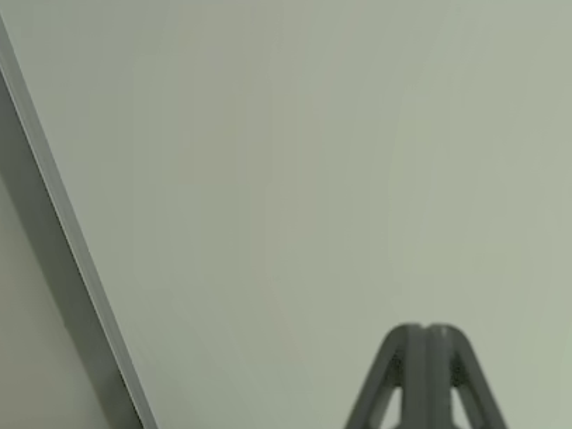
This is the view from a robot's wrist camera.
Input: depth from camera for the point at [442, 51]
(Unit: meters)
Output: 0.685 metres
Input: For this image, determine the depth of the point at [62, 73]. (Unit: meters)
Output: 0.774 metres
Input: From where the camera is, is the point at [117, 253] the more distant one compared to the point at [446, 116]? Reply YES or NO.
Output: YES
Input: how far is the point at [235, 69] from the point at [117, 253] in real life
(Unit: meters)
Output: 0.262 metres
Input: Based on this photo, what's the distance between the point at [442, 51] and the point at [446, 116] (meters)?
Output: 0.061 metres
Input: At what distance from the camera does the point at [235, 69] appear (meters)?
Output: 0.736 metres
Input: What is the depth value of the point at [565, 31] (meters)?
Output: 0.644 metres
